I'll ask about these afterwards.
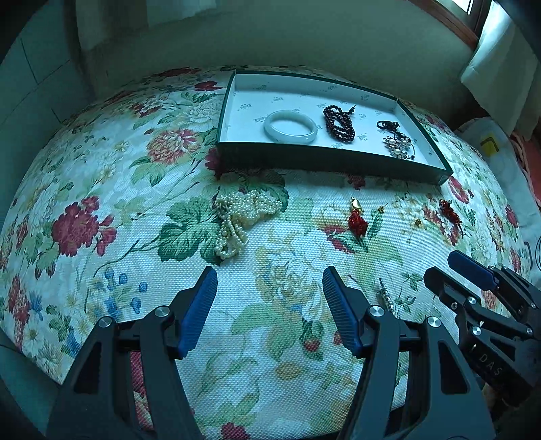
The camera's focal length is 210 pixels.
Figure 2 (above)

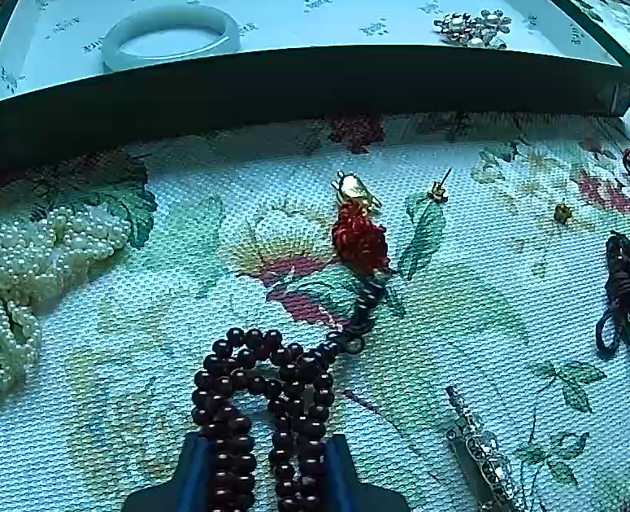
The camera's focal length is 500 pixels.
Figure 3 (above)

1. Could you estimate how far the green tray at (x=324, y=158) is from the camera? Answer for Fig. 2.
205mm
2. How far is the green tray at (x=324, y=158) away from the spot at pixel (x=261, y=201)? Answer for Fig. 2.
80mm
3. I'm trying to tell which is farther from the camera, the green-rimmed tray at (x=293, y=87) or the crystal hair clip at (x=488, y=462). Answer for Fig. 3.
the green-rimmed tray
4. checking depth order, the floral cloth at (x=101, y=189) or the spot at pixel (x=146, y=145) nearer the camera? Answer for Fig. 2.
the floral cloth at (x=101, y=189)
